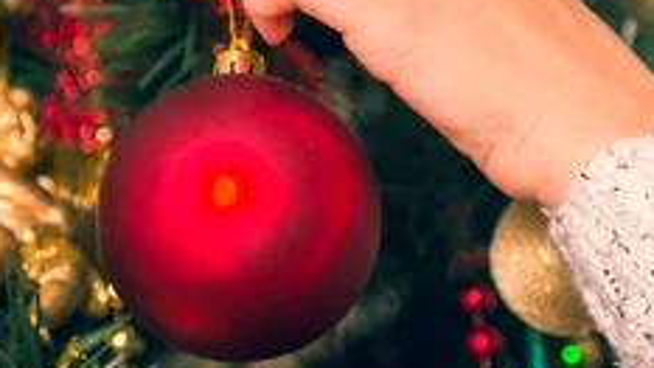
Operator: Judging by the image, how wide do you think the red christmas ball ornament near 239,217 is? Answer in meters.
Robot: About 0.079 m.
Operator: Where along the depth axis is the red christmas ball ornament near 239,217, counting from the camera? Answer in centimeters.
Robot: About 72.2 cm.
